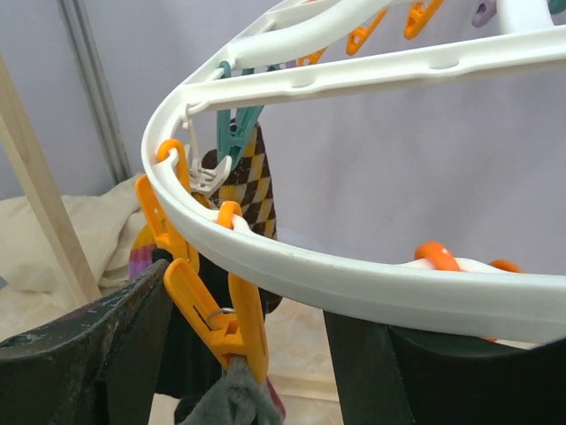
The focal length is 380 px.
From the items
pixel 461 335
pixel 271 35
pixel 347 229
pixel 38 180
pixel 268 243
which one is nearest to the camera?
pixel 461 335

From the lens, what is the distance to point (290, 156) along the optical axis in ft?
2.041

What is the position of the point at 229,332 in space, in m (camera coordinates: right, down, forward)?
(-0.022, 0.049, 0.155)

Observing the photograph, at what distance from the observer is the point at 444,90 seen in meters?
0.473

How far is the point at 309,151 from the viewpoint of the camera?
603 mm

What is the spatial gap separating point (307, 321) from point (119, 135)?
0.534 metres

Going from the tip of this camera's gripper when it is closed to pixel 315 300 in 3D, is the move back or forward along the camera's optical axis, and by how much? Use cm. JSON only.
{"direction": "back", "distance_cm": 4.9}

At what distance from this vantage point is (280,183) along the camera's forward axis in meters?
0.663

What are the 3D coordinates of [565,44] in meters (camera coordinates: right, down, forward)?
(0.107, -0.063, 0.151)

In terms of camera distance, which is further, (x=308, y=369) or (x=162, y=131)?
(x=308, y=369)

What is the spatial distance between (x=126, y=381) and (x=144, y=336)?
0.016 metres

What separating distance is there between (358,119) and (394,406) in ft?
1.638

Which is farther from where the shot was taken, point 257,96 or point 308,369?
point 308,369

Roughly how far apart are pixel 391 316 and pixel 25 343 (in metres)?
0.075

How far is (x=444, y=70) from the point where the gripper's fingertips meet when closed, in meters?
0.115

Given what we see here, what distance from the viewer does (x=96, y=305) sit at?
93mm

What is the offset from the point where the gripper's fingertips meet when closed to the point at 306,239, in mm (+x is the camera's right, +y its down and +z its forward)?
(55, 28, 556)

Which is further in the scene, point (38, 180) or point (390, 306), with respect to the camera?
point (38, 180)

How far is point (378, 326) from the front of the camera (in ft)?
0.288

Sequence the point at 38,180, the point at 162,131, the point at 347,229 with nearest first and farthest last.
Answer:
the point at 162,131
the point at 38,180
the point at 347,229

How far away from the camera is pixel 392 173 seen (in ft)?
1.848

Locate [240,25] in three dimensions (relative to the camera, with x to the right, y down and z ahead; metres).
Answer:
(-0.062, -0.268, 0.545)

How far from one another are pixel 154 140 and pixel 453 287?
0.459 feet

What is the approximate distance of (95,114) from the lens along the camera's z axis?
728 mm

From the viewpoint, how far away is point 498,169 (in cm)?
49.9

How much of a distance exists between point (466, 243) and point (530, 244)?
7.7 centimetres

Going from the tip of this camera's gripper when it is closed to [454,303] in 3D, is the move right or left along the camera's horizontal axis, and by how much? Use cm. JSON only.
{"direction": "right", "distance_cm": 5.0}
